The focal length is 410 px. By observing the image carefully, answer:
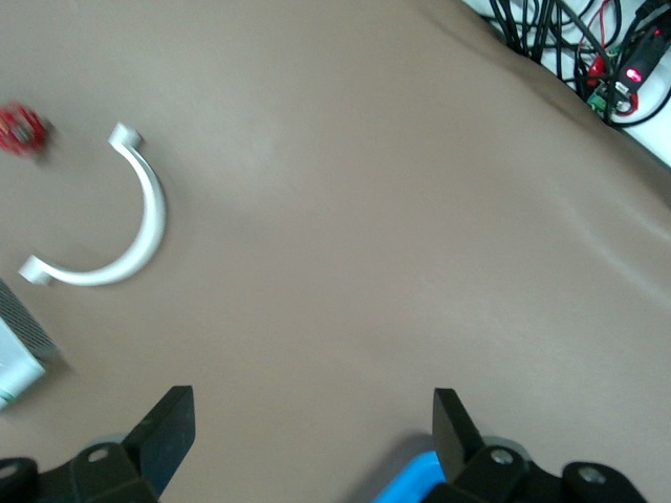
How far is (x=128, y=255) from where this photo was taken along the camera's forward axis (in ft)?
1.50

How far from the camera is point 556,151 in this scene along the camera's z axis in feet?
1.46

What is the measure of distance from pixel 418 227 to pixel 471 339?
5.41 inches

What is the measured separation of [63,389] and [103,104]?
1.076ft

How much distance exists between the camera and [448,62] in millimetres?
444

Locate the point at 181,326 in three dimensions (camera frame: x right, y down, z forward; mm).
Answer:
(-178, 80, 458)

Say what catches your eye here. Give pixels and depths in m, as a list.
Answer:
- white curved clip (154, 222): 0.438 m
- red-handled valve (21, 128): 0.423 m

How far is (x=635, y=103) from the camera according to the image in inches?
17.07

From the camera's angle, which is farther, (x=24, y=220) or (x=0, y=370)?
(x=24, y=220)

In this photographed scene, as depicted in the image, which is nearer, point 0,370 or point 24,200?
point 0,370

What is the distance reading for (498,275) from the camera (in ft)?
1.48

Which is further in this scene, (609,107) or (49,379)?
(49,379)

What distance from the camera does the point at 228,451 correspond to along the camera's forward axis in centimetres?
46.2

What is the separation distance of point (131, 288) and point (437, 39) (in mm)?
441

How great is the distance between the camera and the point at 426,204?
1.476 ft

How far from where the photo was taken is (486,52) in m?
0.44

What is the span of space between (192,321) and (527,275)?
0.38 meters

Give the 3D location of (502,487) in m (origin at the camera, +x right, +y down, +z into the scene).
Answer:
(0.037, 0.053, 0.092)
